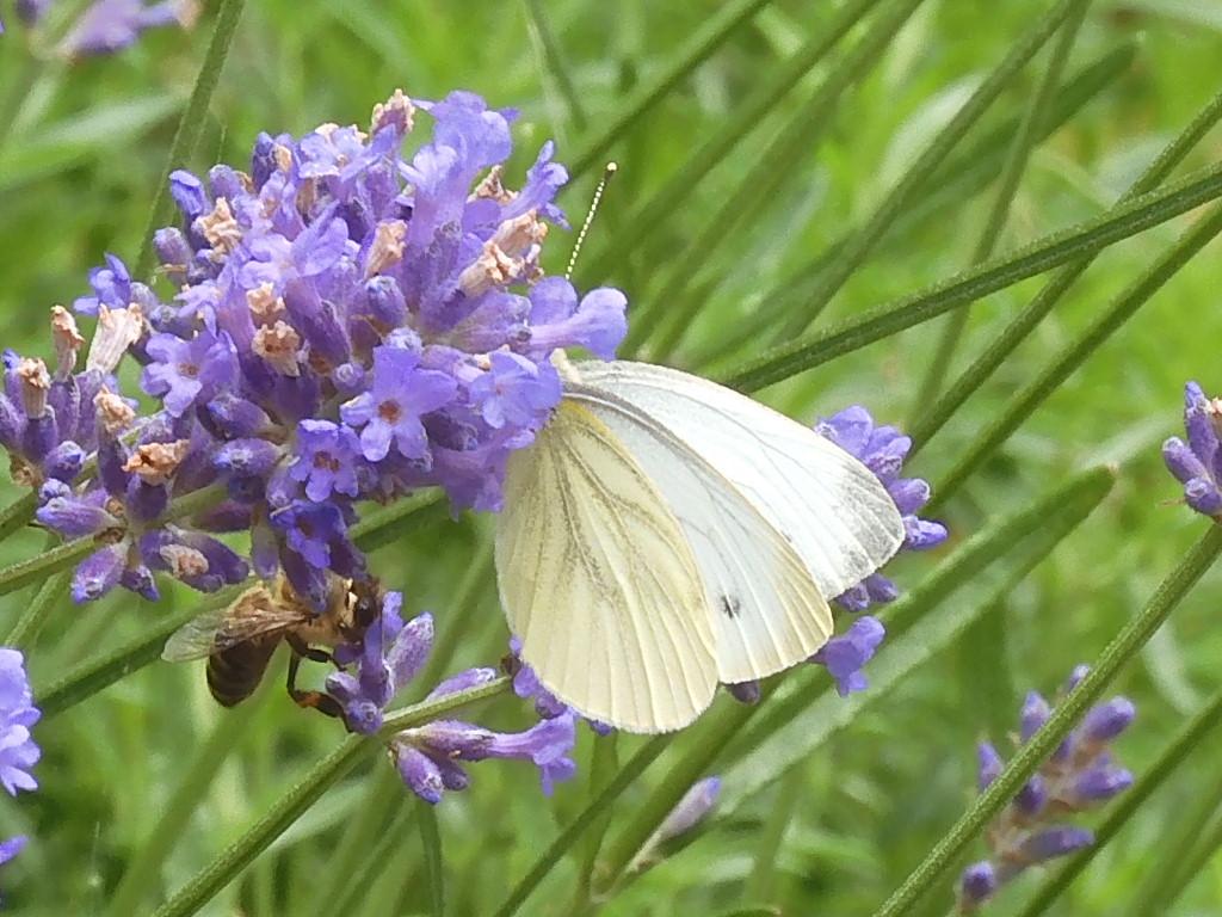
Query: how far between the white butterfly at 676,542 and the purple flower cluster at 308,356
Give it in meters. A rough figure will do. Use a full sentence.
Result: Between the white butterfly at 676,542 and the purple flower cluster at 308,356, the distance is 0.03 m.
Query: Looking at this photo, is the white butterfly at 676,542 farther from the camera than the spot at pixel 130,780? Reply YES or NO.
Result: NO
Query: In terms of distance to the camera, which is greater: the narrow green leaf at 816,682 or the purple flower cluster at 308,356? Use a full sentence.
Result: Of the pair the narrow green leaf at 816,682 and the purple flower cluster at 308,356, the one farther out is the narrow green leaf.
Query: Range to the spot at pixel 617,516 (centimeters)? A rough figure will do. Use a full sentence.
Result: The z-distance from the camera to the spot at pixel 617,516 is 17 cm.
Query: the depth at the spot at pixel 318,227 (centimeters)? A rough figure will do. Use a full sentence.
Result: Relative to the camera, the spot at pixel 318,227 sits at a depth of 15 cm.
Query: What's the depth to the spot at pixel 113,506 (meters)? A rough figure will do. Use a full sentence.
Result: The z-distance from the camera to the spot at pixel 113,506 is 0.15 m.
